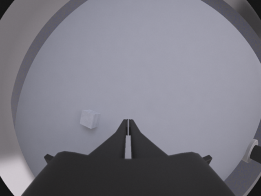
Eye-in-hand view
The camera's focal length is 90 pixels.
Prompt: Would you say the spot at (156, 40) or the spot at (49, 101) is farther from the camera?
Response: The spot at (49, 101).

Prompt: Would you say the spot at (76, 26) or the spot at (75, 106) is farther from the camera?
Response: The spot at (76, 26).

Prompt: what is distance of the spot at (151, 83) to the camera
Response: Approximately 184 mm.

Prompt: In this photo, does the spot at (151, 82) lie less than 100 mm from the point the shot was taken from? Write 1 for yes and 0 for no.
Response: 0

